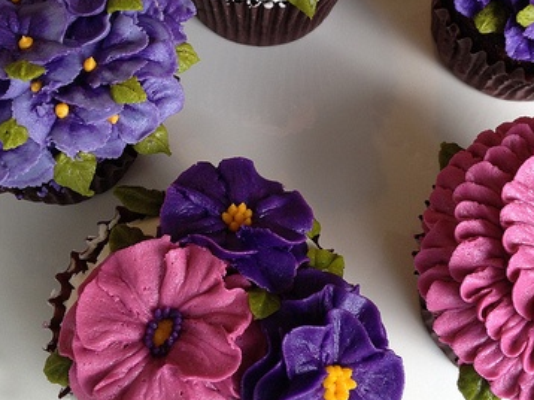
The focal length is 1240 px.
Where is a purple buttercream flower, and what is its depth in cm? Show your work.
Location: (240, 220)
Edge pixels: (172, 184), (305, 255)
Size in the image = sqrt((305 - 172)^2 + (255 - 184)^2) = 151 px
Physical size ≈ 3.8 cm
Depth = focal length * physical size / size in the image = 1240 * 3.8 / 151 = 31.2 cm
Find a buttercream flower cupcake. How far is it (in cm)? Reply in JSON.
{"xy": [32, 58], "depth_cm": 29.5}
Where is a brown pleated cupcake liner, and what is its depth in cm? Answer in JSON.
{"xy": [242, 9], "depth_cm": 36.0}
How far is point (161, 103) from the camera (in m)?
0.313
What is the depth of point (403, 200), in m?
0.363
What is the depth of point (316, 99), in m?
0.376
